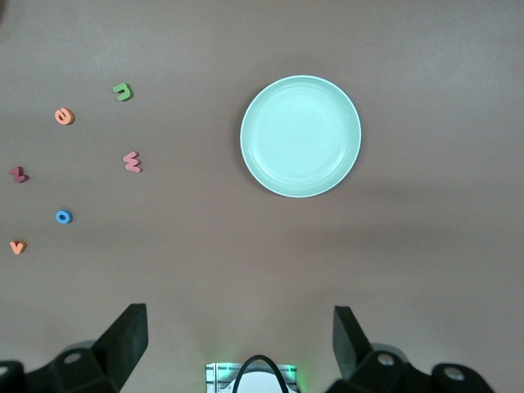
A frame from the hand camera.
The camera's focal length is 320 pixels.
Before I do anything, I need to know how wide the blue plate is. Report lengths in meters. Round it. Around 0.20 metres, I'd say.
